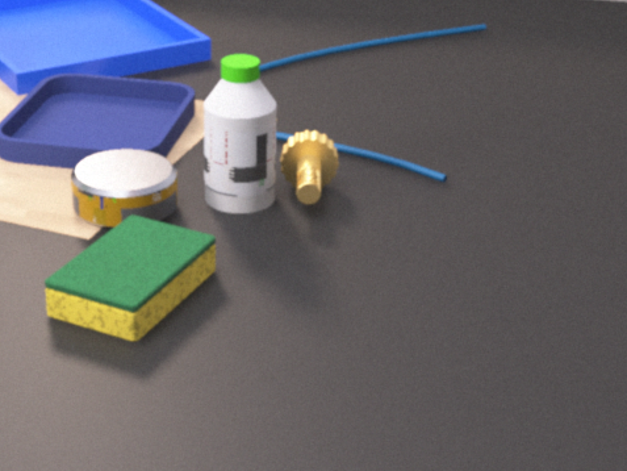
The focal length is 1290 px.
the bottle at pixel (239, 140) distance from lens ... 102 cm.
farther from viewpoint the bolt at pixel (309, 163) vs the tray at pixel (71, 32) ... The tray.
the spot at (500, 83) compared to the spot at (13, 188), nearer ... The spot at (13, 188).
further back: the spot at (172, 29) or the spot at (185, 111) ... The spot at (172, 29).
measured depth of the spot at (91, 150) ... 110 cm.
